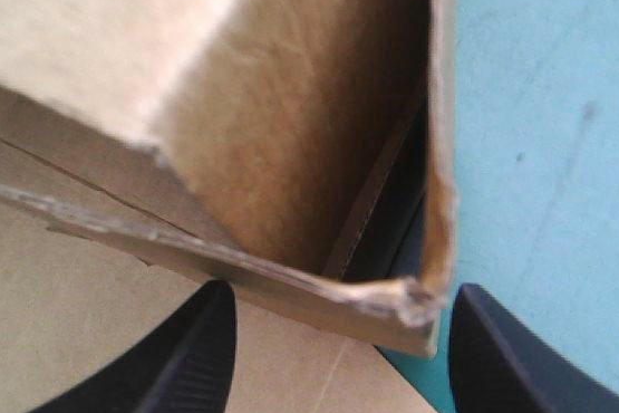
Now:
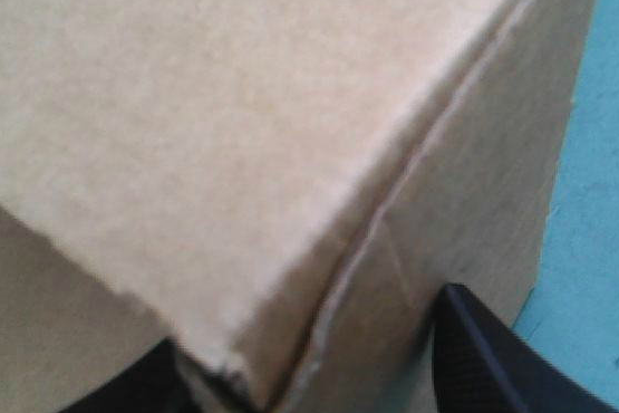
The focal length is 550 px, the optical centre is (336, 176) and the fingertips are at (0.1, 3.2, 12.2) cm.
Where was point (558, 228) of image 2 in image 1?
[459, 57]
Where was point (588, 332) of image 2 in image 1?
[493, 138]
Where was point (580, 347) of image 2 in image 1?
[488, 152]
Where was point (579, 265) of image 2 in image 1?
[480, 85]
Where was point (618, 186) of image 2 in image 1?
[506, 12]
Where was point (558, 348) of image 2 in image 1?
[471, 157]
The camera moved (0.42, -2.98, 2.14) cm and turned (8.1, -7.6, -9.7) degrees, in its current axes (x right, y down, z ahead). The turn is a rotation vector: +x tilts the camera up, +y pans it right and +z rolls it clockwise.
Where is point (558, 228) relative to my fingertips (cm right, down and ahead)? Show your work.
In image 1: (459, 57)
Lens distortion: small
Corrected for the turn = (459, 57) rotated by (-8.1, 7.6, 9.7) degrees = (548, 162)
Parallax in y = 162 − 228 = -66 px
Pixels from centre = 162 − 176 = -14 px
Depth = (focal length × move down − pixels from centre × move ahead) / parallax = (550 × (-2.98) − (-14) × 2.14) / (-66) = (-1639 − (-29.96)) / (-66) = -1609.04 / (-66) = 24.4 cm
Right of the camera = (x − centre x) × depth / focal length = (558 − 336) × 24.4 / 550 = 9.8 cm
Down from the camera = (y − centre y) × depth / focal length = (228 − 176) × 24.4 / 550 = 2.3 cm
From the fingertips = (right, down, depth) − fingertips = (9.8, 2.3, 24.4) − (0.1, 3.2, 12.2) = (9.7, -0.9, 12.2) cm
Between the fingers? no
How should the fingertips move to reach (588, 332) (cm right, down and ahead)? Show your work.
In image 1: (493, 138)
Lens distortion: small
Corrected for the turn = (493, 138) rotated by (-8.1, 7.6, 9.7) degrees = (574, 251)
Parallax in y = 251 − 332 = -81 px
Pixels from centre = 251 − 176 = 75 px
Depth = (focal length × move down − pixels from centre × move ahead) / parallax = (550 × (-2.98) − 75 × 2.14) / (-81) = (-1639 − 160.5) / (-81) = -1799.5 / (-81) = 22.2 cm
Right of the camera = (x − centre x) × depth / focal length = (588 − 336) × 22.2 / 550 = 10.2 cm
Down from the camera = (y − centre y) × depth / focal length = (332 − 176) × 22.2 / 550 = 6.3 cm
From the fingertips = (right, down, depth) − fingertips = (10.2, 6.3, 22.2) − (0.1, 3.2, 12.2) = (10.1, 3.1, 10.0) cm
Between the fingers? no
